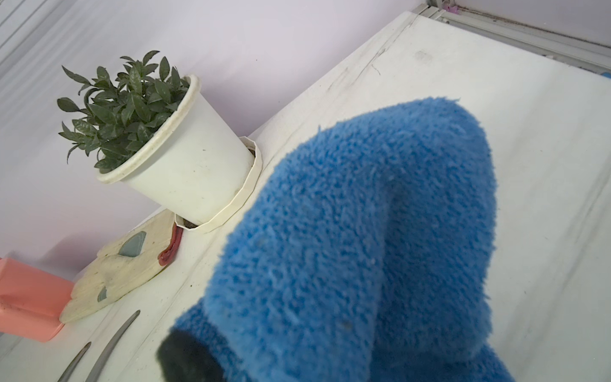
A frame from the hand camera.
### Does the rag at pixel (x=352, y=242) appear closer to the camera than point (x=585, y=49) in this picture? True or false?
true

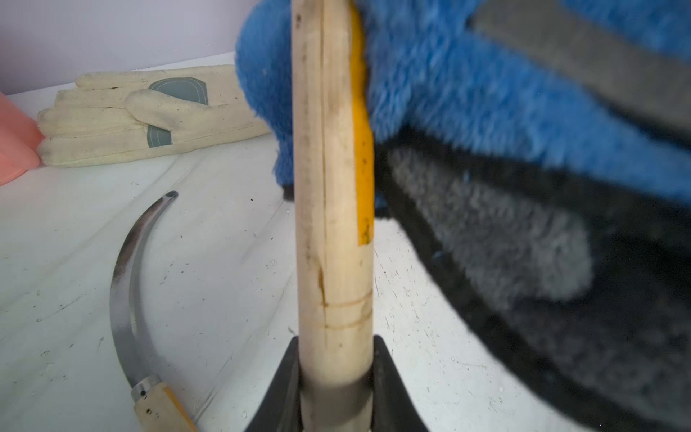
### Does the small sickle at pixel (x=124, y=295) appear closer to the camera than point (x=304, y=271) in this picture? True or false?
false

